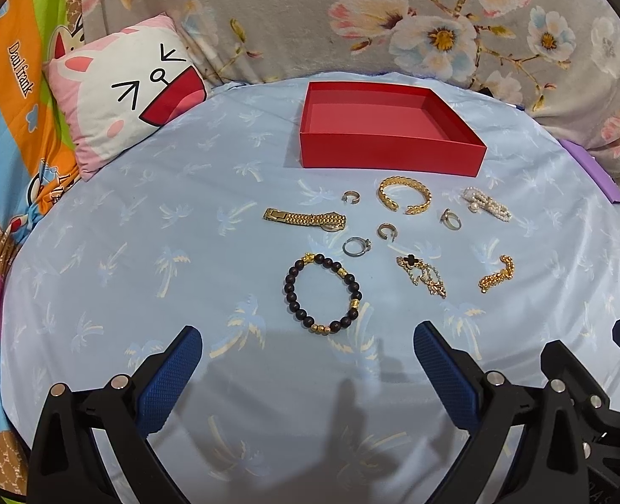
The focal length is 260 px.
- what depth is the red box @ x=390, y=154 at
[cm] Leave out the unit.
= 28.7
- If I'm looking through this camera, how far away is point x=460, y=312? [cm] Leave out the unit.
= 18.0
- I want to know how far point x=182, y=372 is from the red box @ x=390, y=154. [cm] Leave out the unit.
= 29.8
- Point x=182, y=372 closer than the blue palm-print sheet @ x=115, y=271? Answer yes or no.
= yes
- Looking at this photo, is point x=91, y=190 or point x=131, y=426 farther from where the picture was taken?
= point x=91, y=190
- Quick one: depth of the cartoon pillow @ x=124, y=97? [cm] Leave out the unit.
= 35.2
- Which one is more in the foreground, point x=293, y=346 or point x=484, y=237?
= point x=293, y=346
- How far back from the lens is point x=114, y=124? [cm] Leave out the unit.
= 36.0
